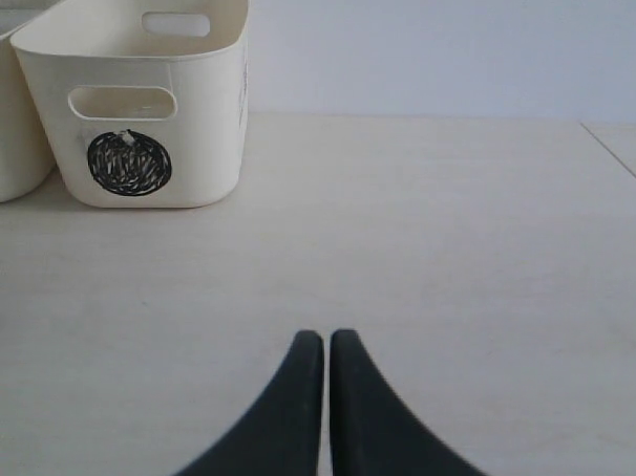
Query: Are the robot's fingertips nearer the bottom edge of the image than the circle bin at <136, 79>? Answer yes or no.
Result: Yes
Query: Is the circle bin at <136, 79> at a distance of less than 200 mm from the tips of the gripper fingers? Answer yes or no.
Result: No
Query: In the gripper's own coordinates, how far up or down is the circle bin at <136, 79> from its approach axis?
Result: Up 40 mm
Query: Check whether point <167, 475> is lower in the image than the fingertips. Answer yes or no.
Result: Yes
